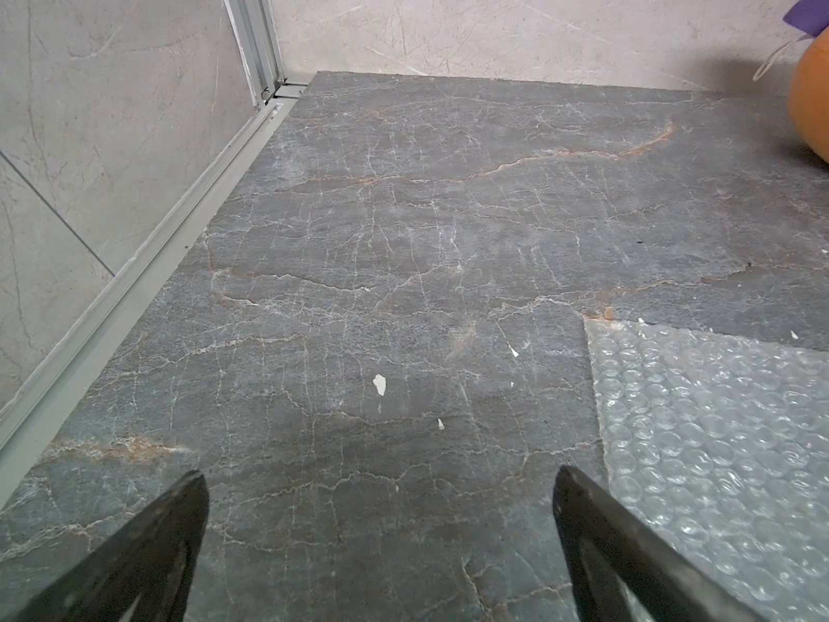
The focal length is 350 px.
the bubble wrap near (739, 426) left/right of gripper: Right
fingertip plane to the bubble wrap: 2 inches
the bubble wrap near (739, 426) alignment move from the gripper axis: Right by 6 inches and down by 1 inch
